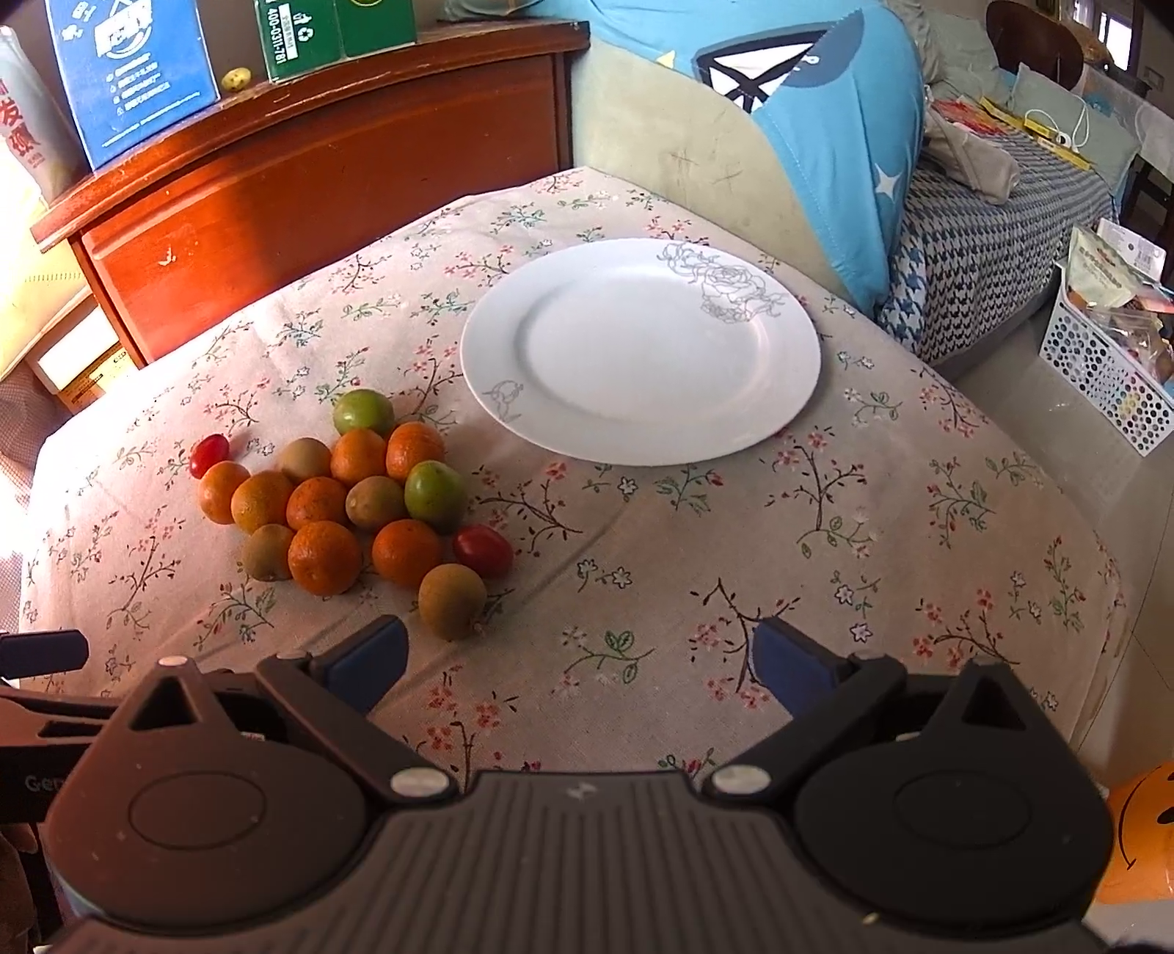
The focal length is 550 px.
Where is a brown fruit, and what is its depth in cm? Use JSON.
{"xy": [451, 601], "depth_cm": 19.8}
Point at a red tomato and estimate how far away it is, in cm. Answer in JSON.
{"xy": [483, 551], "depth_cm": 22.1}
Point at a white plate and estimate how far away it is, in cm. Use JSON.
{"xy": [777, 410], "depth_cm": 25.5}
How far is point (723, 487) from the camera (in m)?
0.249
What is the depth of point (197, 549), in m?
0.238
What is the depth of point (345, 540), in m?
0.213
